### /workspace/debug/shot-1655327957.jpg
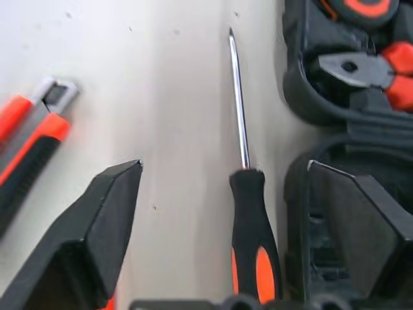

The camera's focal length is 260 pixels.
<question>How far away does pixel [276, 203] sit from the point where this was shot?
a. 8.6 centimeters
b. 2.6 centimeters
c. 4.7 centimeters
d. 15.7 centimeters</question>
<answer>d</answer>
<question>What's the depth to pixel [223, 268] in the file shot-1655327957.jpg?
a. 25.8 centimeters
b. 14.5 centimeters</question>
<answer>b</answer>
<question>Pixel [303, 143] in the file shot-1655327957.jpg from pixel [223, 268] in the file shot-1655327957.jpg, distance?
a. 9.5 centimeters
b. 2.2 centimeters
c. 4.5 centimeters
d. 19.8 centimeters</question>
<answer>a</answer>
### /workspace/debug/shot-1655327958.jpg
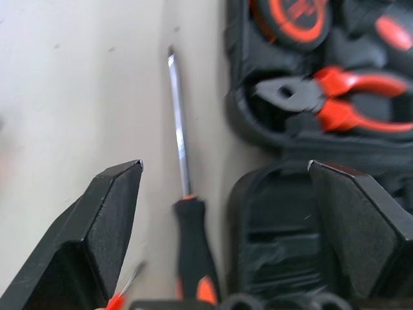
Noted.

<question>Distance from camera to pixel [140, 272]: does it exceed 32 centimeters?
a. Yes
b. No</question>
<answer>b</answer>
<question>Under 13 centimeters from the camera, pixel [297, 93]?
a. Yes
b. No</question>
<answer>b</answer>
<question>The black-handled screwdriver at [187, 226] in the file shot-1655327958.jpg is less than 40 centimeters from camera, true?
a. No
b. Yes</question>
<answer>b</answer>
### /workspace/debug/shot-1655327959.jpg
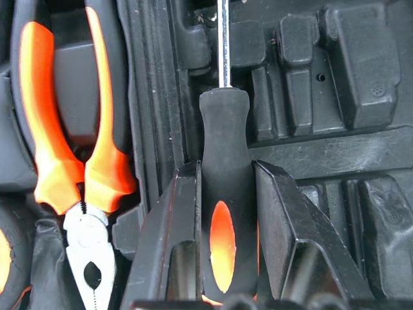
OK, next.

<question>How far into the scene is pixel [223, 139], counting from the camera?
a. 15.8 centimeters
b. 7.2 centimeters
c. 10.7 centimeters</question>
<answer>c</answer>
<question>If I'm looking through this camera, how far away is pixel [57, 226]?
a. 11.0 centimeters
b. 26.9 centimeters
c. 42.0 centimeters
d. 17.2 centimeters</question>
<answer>a</answer>
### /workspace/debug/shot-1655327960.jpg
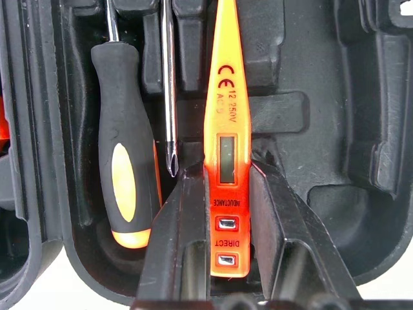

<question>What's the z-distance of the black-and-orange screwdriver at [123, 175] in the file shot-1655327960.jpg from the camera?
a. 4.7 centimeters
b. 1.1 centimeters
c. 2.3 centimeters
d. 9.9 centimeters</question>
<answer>d</answer>
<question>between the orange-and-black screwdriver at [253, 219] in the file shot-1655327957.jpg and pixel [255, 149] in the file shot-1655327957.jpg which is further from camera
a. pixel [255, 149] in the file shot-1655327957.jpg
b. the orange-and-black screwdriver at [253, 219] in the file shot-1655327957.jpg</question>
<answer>a</answer>
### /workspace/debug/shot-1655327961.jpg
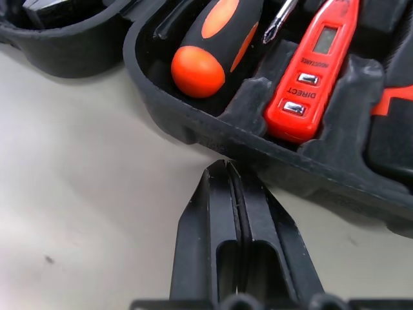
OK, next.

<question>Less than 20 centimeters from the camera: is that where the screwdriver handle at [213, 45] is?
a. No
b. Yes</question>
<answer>b</answer>
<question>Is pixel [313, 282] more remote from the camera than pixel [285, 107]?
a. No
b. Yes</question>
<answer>a</answer>
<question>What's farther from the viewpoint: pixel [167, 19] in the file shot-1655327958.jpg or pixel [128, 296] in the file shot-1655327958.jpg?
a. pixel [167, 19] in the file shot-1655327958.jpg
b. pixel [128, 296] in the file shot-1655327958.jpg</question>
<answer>a</answer>
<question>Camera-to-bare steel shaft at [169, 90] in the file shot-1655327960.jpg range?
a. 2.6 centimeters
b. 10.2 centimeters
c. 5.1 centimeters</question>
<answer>b</answer>
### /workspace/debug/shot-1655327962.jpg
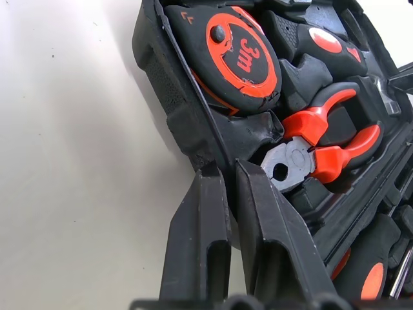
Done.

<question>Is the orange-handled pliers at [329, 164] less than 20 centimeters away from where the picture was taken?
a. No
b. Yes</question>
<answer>b</answer>
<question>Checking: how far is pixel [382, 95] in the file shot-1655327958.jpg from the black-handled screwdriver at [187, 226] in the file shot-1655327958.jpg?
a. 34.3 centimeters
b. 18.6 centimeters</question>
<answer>b</answer>
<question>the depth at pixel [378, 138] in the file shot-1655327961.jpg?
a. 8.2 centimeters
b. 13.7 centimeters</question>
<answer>a</answer>
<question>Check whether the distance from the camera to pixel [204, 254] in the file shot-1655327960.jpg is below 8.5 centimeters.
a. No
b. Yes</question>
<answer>b</answer>
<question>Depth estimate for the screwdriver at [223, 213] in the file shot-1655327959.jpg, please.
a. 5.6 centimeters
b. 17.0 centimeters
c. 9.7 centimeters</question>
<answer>c</answer>
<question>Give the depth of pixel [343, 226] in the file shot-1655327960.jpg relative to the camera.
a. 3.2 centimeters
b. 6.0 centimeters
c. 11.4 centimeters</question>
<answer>c</answer>
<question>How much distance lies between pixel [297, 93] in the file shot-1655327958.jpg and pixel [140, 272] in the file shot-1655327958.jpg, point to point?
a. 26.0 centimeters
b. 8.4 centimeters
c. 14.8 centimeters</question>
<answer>c</answer>
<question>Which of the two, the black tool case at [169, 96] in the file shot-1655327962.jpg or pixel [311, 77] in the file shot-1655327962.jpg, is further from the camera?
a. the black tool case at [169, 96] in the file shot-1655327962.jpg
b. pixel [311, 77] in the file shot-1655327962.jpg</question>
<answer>b</answer>
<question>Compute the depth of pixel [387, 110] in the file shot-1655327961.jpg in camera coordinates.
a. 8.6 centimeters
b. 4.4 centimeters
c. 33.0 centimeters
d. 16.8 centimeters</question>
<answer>a</answer>
